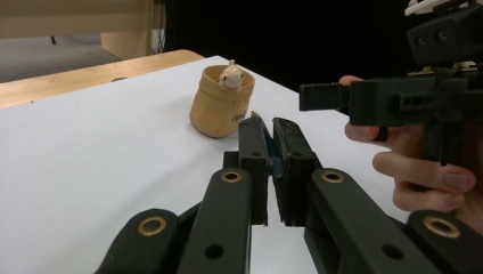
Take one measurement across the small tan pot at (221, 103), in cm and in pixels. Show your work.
True size: about 7.2 cm
Opposite edges: (196, 93), (246, 110)
Size in pixels = sqrt((246 - 196)^2 + (110 - 93)^2) = 53 px
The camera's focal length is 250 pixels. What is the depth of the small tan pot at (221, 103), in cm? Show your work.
Depth = focal length * true size / size in pixels = 250 * 7.2 / 53 = 34.0 cm
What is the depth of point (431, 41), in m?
0.179
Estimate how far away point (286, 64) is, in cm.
106.9
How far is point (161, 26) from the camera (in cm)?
178.5
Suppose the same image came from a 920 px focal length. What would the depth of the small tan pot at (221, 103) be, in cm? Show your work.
Depth = focal length * true size / size in pixels = 920 * 7.2 / 53 = 125.0 cm
